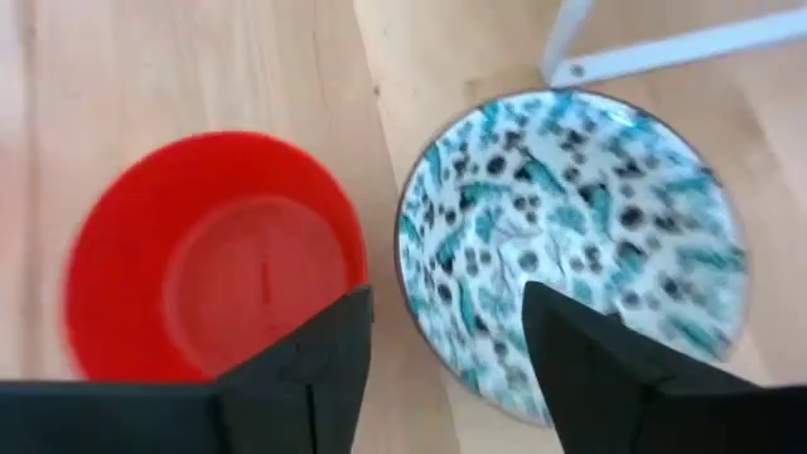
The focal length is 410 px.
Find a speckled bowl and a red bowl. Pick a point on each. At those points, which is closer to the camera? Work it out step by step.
Speckled bowl: at (561, 196), depth ~ 17.8 cm
Red bowl: at (220, 250), depth ~ 20.0 cm
Depths: 17.8 < 20.0
Answer: speckled bowl
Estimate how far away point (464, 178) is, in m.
0.169
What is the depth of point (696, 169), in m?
0.146
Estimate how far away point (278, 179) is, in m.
0.190
